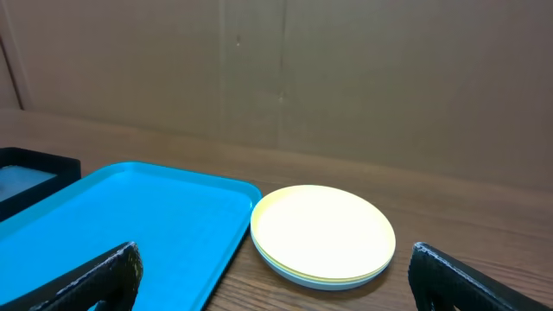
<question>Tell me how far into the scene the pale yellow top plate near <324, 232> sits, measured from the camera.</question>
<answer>38.1 cm.</answer>
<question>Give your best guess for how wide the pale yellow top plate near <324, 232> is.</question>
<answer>17.6 cm.</answer>
